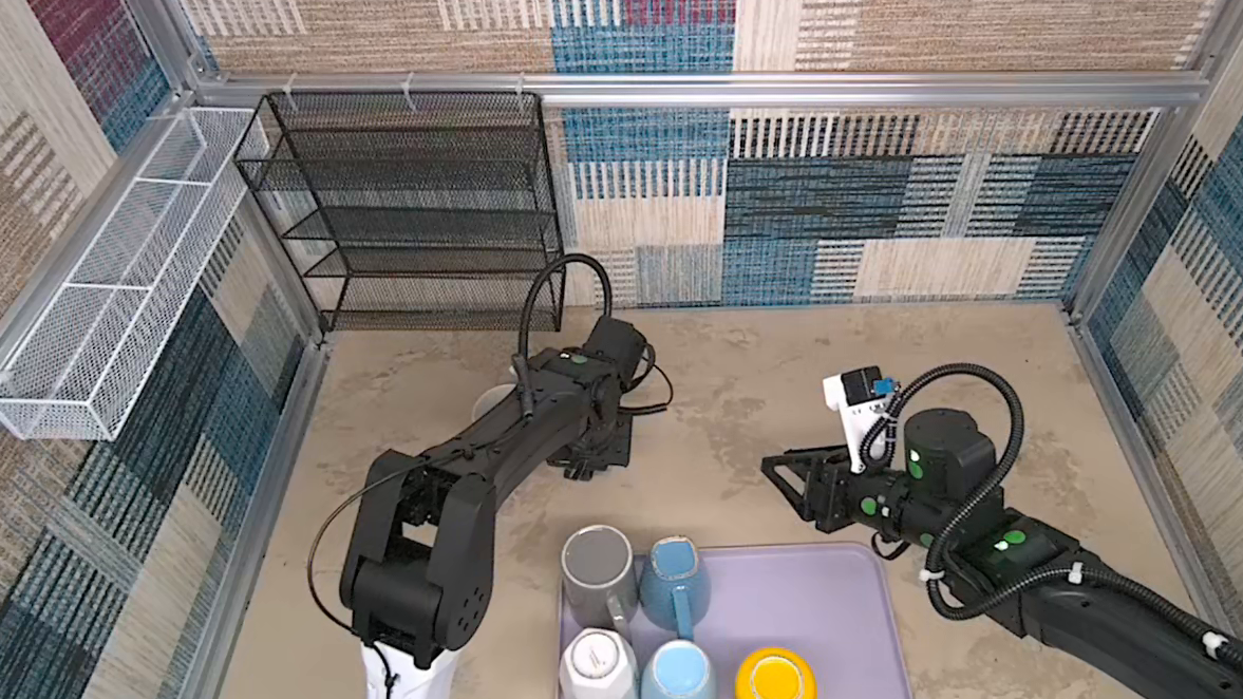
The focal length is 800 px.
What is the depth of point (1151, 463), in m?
1.105
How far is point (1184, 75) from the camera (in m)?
0.963
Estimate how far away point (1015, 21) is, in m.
0.927
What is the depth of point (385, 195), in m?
1.101
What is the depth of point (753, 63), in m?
0.967
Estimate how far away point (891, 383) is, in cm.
70.8
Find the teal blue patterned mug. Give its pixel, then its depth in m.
(674, 589), 0.848 m
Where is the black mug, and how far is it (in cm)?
(633, 370), 84.7 cm
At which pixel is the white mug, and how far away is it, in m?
(598, 679), 0.769 m
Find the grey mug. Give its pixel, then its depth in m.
(597, 564), 0.846 m
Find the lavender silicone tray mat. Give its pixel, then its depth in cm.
(799, 675), 78.3 cm
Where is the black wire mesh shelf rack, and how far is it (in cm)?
(398, 210), 112.2 cm
